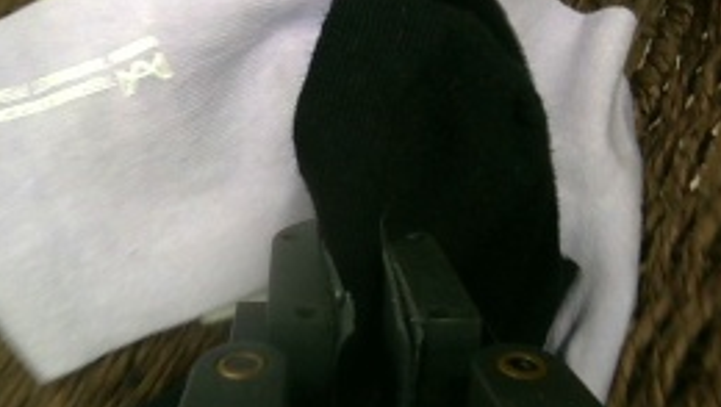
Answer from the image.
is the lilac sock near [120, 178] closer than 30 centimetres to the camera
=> Yes
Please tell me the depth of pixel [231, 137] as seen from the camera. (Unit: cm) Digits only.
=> 14.2
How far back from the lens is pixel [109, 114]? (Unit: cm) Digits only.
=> 13.4
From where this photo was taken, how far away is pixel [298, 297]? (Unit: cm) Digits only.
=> 8.6
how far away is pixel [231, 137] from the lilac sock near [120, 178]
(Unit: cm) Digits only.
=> 2.8
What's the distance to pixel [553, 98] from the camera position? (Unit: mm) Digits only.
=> 153
